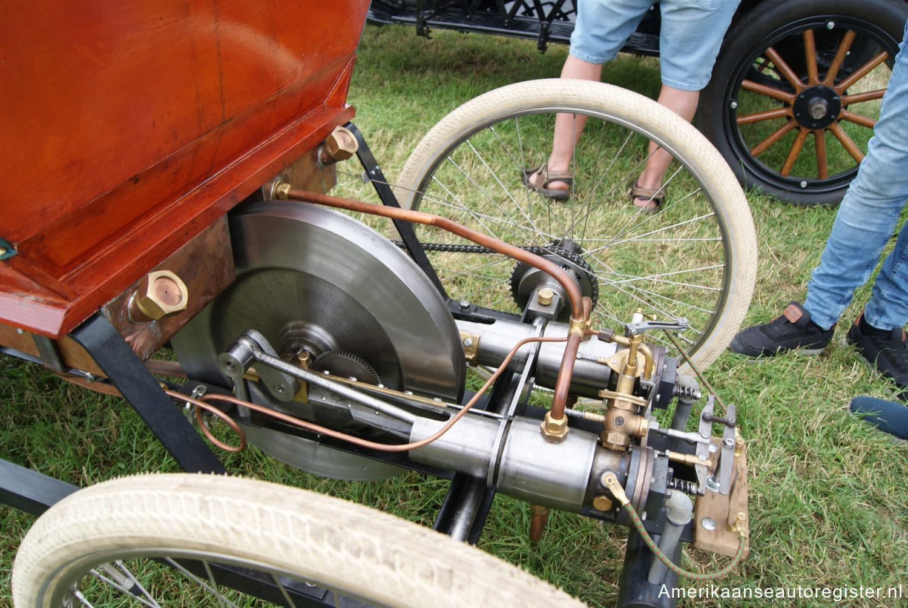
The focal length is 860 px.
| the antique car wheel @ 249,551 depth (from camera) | 35 in |
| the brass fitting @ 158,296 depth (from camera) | 42 in |
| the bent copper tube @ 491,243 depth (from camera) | 49 in |
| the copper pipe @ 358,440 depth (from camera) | 45 in |
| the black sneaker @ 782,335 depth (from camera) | 76 in |
